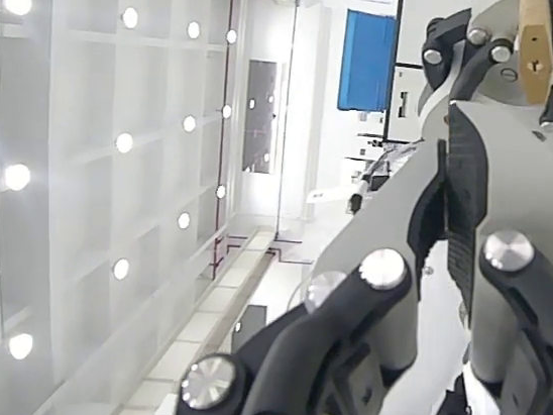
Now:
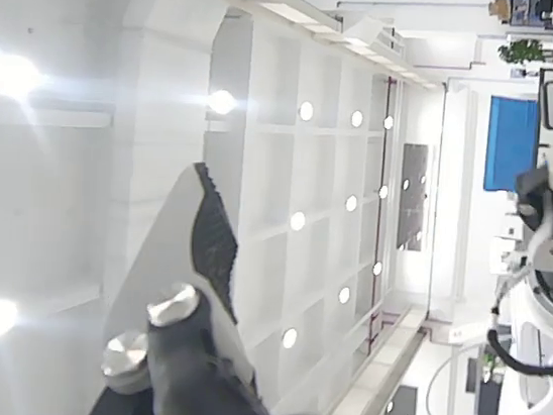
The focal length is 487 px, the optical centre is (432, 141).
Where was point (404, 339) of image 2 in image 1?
[251, 261]
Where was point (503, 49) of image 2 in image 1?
out of view
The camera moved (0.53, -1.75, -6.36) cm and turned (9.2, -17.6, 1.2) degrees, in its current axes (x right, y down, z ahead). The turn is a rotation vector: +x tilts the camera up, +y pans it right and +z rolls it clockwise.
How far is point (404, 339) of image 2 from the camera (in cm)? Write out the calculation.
Same point in image 1: (251, 261)
Lens distortion: small
Corrected for the turn = (251, 261) rotated by (-9.2, 17.6, -1.2) degrees = (407, 340)
Disparity in x = 407 - 404 = 3 px, too small to triangulate
Depth by eye ~ 766.8 cm
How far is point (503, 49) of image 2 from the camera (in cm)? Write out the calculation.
Same point in image 1: out of view, so can't triangulate
Depth by eye ~ 686.7 cm
